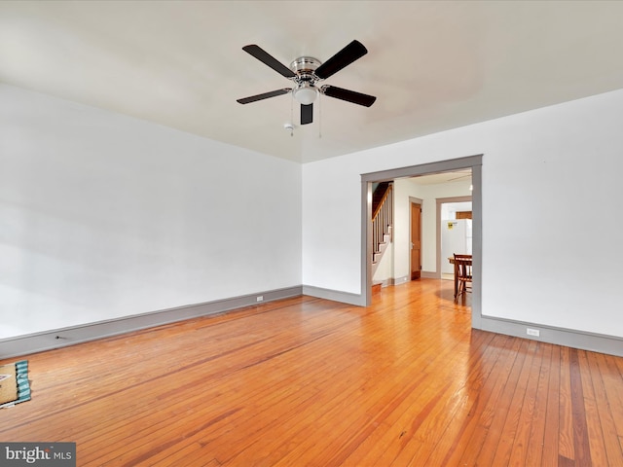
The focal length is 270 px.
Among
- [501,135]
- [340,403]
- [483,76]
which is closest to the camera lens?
[340,403]

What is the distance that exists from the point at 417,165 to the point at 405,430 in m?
3.76

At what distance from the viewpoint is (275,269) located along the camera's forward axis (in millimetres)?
5684

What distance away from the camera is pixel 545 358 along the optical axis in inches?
117

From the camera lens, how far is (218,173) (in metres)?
4.75

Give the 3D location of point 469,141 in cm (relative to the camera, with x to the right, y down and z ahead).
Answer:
(229, -133, 396)

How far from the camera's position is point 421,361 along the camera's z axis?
2914 millimetres

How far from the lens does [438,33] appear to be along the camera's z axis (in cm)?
213

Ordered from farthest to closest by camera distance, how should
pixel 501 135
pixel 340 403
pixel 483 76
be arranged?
1. pixel 501 135
2. pixel 483 76
3. pixel 340 403

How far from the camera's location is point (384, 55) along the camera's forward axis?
240 centimetres

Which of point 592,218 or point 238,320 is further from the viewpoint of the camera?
point 238,320

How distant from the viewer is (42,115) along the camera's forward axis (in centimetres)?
317

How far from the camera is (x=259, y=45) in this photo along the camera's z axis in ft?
7.50

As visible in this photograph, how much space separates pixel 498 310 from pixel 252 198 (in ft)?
14.3

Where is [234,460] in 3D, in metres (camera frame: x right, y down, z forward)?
(-0.46, 1.36, 1.63)

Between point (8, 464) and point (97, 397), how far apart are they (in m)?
0.66

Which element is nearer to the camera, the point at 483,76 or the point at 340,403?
the point at 340,403

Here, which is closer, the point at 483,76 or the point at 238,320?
the point at 483,76

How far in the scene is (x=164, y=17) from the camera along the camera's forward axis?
2.00m

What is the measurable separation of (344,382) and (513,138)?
371cm

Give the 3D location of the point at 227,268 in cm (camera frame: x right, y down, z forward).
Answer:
(-150, 62, 488)

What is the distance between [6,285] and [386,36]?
4.51 meters

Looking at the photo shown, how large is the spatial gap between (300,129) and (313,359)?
10.4 feet
